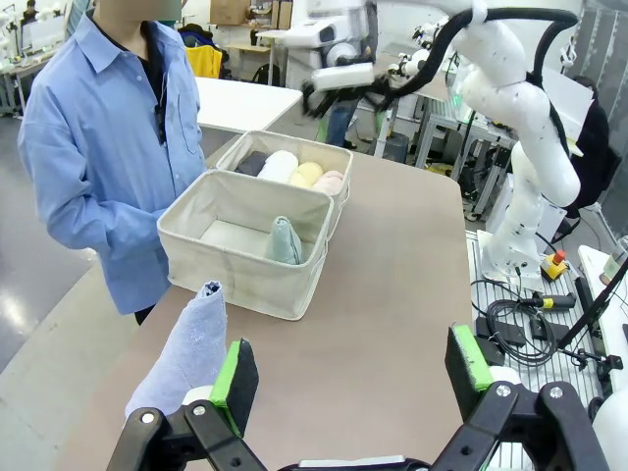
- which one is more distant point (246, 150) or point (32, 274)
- point (32, 274)
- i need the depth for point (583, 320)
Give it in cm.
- ~63.4 centimetres
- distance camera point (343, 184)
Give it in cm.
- ~74.5 centimetres
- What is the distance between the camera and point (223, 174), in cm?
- ~72.3 centimetres
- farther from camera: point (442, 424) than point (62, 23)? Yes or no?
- no
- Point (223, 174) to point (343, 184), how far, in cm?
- ~25.6 centimetres
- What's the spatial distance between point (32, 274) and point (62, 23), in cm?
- ~326.0 centimetres
